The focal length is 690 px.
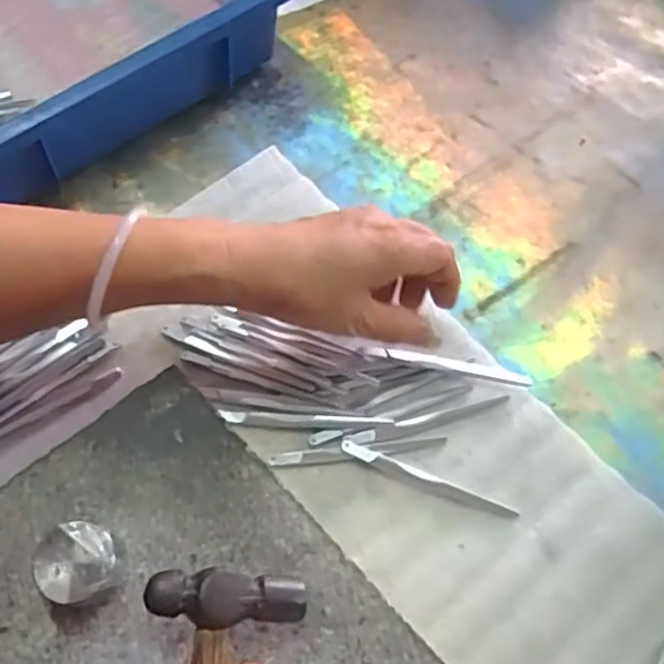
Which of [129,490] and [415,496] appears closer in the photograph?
[129,490]

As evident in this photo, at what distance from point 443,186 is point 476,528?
0.782 feet

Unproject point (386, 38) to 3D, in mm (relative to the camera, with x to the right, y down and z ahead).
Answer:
(44, -237, 560)

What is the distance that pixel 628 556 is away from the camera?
1.254 feet

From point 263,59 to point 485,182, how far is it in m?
0.198

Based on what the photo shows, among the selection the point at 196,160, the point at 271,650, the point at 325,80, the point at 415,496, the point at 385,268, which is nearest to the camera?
the point at 271,650

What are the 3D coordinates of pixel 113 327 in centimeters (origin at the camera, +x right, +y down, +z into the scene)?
(-13.6, -0.3, 42.4)

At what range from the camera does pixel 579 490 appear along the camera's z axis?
1.305 feet

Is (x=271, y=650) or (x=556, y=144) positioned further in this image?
(x=556, y=144)

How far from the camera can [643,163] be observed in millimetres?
520

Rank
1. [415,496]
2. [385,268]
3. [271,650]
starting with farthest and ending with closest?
[415,496], [385,268], [271,650]

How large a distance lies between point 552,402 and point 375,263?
6.13 inches

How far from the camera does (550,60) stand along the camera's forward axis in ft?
1.846

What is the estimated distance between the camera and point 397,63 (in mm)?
551

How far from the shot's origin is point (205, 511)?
328mm

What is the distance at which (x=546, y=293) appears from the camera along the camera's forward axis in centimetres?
46.0

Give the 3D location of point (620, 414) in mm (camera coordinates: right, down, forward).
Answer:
(172, 49, 427)

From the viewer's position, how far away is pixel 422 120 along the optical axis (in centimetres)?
52.4

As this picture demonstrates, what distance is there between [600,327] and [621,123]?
0.182 m

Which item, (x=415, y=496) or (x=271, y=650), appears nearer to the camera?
(x=271, y=650)

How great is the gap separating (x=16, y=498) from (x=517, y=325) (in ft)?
1.002

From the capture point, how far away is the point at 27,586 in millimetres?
308

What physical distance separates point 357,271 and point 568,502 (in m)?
0.178
